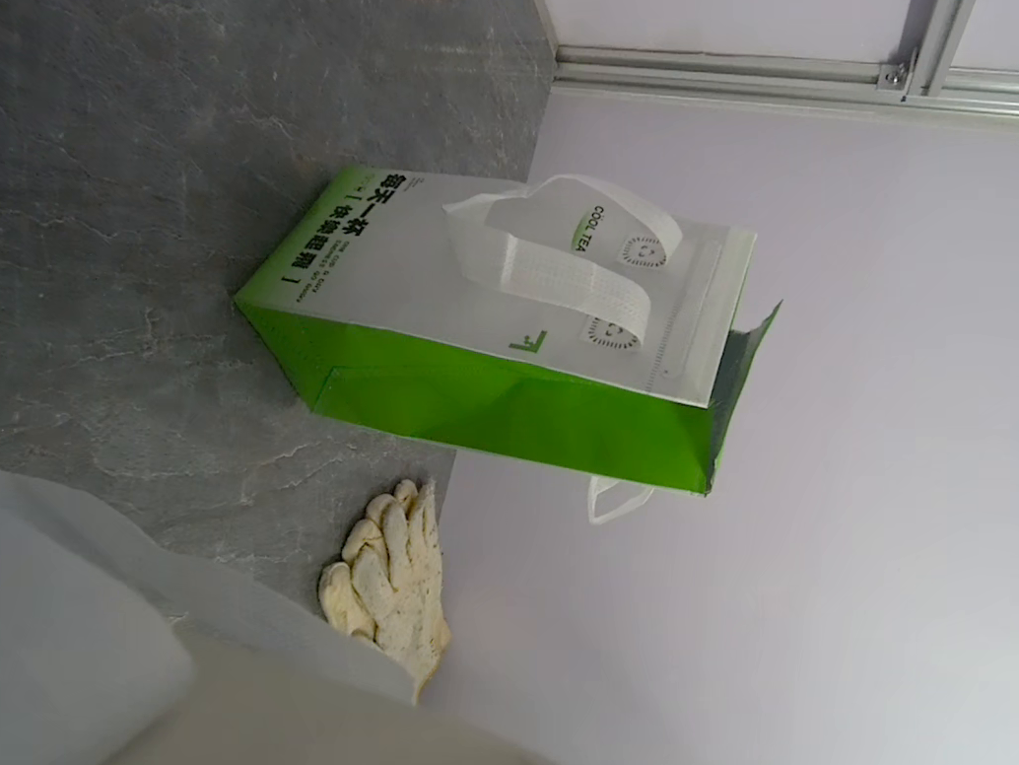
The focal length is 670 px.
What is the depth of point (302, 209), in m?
0.413
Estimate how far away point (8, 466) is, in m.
0.281
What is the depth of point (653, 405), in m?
0.327
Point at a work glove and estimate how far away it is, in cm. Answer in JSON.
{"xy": [381, 590], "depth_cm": 56.0}
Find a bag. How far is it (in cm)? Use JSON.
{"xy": [512, 318], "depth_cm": 33.2}
